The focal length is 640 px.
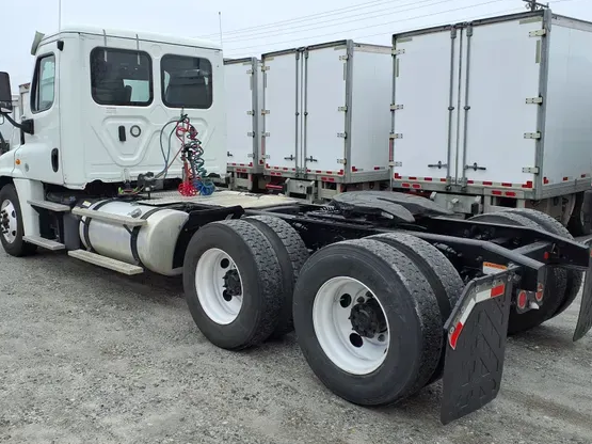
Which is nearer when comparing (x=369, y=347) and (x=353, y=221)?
(x=369, y=347)

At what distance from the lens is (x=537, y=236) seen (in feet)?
15.7

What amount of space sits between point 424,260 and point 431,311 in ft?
1.18

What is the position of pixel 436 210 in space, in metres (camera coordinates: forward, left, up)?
(5.33, -1.17, 0.09)

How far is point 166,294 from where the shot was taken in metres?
7.08

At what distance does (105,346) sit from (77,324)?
0.73 metres

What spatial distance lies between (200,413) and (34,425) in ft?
3.35

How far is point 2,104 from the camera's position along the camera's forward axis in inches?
300

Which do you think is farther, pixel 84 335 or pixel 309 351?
pixel 84 335

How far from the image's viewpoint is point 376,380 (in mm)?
3960

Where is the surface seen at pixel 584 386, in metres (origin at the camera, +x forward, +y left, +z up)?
(4.56, -2.04, -1.17)

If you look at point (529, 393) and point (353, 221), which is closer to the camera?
point (529, 393)

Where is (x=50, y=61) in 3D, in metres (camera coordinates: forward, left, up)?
(7.41, 2.89, 1.89)

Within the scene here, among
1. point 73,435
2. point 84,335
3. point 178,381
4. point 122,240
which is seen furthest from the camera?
point 122,240

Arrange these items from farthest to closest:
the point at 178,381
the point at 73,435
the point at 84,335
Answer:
the point at 84,335 > the point at 178,381 > the point at 73,435

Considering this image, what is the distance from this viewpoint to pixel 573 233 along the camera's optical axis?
450 inches

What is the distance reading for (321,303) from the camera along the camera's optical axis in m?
4.42

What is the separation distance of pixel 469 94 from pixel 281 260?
6161 mm

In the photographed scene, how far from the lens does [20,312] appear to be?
249 inches

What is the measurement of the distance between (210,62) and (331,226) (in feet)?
13.1

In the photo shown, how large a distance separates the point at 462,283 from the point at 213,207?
327cm

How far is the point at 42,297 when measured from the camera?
688cm

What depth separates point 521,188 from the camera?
9.54 meters
